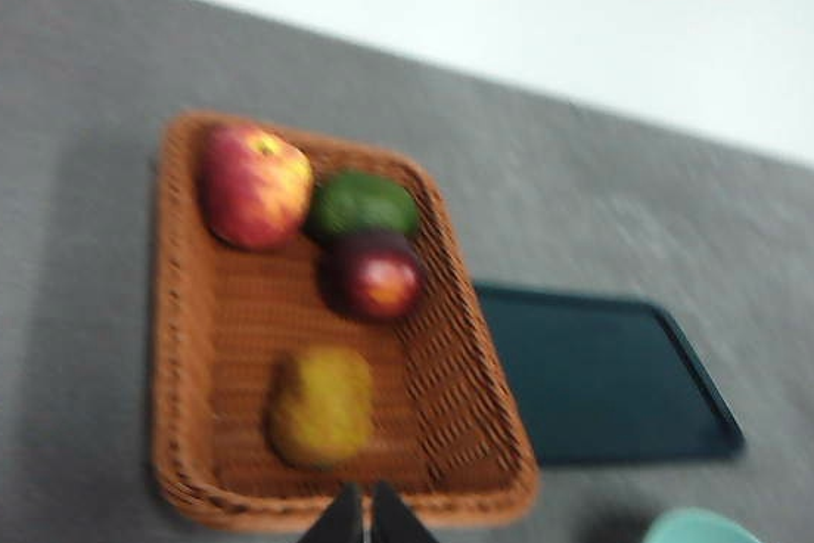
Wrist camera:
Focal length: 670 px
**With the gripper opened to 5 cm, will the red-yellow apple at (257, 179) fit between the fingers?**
Nope.

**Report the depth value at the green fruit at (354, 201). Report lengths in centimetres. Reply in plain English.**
It's roughly 45.1 cm from the lens.

